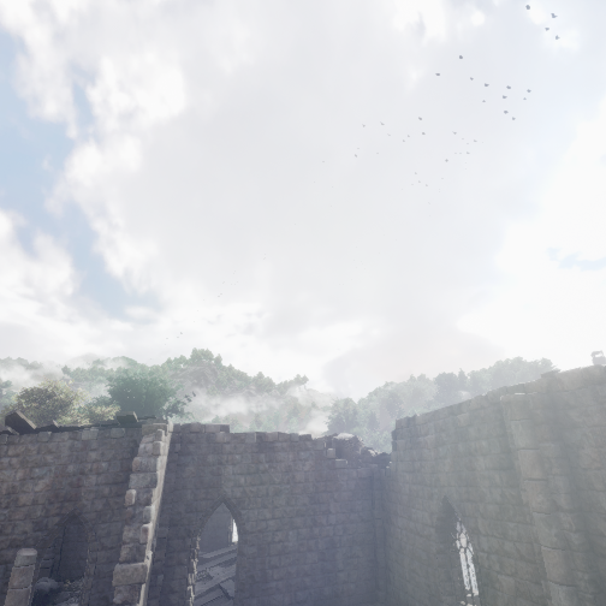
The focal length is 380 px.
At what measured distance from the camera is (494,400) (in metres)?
10.6

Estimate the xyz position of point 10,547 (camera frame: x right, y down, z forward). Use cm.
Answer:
(-984, 830, 1365)

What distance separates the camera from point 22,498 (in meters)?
14.2

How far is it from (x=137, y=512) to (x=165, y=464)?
3.62 m

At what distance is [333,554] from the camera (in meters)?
16.0

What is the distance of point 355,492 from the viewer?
17.1 meters

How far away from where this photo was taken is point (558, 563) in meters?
8.08

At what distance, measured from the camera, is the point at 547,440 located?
8660mm

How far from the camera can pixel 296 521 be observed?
1610 cm

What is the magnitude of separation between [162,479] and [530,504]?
11502 millimetres

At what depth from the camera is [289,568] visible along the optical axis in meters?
15.4

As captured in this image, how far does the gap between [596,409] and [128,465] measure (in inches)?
611

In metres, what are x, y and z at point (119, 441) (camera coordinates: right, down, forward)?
(-7.19, 5.52, 15.67)

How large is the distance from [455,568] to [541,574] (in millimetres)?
4525

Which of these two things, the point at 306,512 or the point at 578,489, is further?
the point at 306,512

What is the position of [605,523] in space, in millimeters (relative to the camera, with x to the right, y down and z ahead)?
(6196, 4529, 7667)

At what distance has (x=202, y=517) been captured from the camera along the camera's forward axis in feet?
49.9

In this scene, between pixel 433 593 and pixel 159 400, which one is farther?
pixel 159 400

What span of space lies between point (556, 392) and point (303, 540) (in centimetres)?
1193

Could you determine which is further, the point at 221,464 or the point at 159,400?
the point at 159,400

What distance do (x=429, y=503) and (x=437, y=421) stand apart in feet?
9.45

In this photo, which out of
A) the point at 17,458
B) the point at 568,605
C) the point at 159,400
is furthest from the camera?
the point at 159,400

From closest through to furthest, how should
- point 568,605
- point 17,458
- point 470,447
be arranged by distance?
1. point 568,605
2. point 470,447
3. point 17,458
